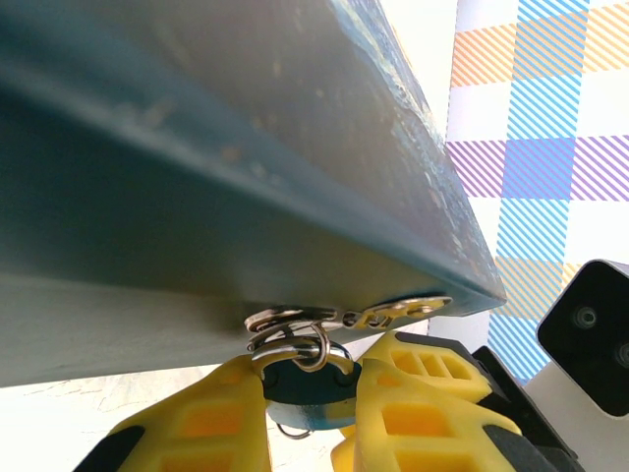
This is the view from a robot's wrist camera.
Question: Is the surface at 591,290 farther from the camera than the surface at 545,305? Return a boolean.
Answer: false

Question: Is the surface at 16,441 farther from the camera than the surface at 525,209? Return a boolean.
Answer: false

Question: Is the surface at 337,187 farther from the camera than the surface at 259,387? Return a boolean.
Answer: false

